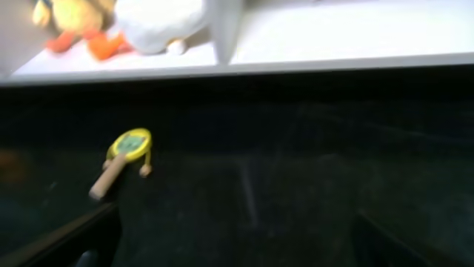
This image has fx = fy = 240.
If you kept only the pixel columns with index below width / 2, would the rattle at [130, 147] still be visible?
yes
On which side of the rattle at [130, 147], left or right as the camera sees it, should a brace go so it doesn't tip when the gripper pulls it sideways?
right
